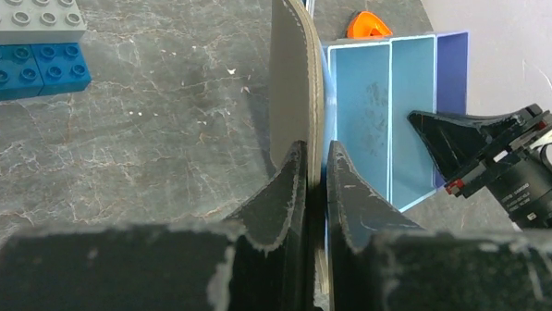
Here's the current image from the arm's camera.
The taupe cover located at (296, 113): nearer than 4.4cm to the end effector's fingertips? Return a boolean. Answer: true
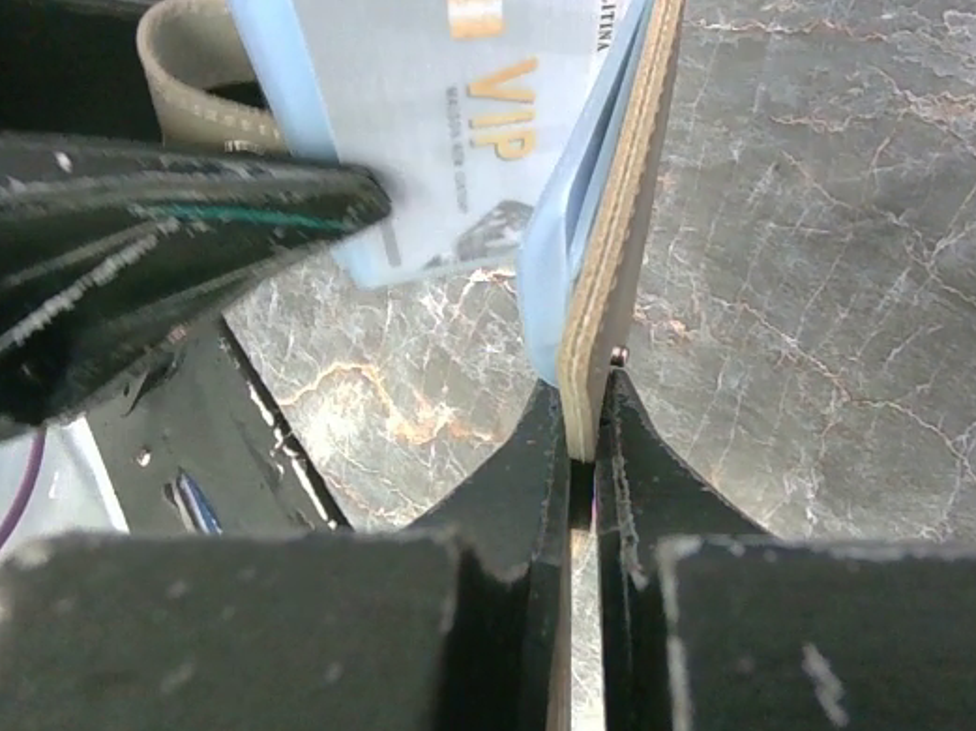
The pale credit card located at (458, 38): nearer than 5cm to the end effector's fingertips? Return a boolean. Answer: false
